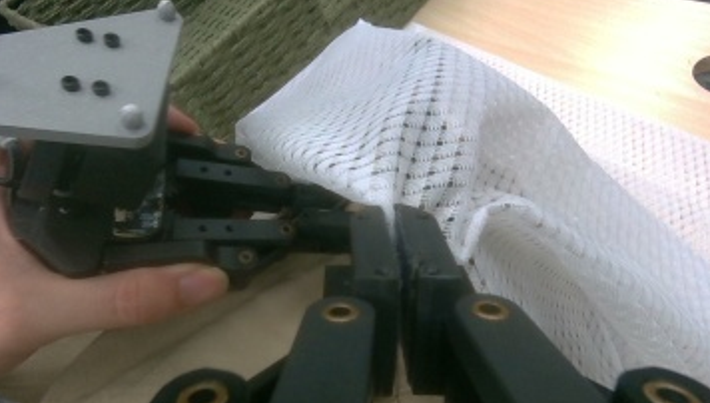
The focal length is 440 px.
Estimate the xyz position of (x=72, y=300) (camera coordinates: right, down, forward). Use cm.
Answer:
(-9.3, 3.3, 14.0)

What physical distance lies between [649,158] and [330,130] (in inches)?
10.54

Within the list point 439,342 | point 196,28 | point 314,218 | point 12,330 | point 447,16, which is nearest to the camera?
point 439,342

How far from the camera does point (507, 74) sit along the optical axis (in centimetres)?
38.5

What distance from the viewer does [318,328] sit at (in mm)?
66

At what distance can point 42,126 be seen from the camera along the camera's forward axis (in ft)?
0.341

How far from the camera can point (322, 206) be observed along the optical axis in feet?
0.643

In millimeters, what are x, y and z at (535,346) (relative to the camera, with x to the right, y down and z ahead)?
(25, 20, 61)

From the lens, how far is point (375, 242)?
0.090 m

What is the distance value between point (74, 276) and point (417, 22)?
40.1 centimetres

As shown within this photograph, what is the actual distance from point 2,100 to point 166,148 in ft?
0.255

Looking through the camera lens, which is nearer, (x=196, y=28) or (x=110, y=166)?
(x=110, y=166)

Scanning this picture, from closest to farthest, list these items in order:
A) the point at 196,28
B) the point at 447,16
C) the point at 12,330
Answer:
the point at 12,330, the point at 447,16, the point at 196,28

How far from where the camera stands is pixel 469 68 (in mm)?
168

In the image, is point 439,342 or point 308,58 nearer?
point 439,342

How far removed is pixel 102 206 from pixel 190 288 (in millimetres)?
41

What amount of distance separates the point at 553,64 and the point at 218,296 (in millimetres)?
349

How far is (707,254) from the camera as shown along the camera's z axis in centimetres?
27.4

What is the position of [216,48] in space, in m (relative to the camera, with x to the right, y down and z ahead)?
(-0.091, -0.100, 0.286)

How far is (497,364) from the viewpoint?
2.25 inches

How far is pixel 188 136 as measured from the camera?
0.187 meters

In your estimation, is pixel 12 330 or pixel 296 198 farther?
pixel 296 198
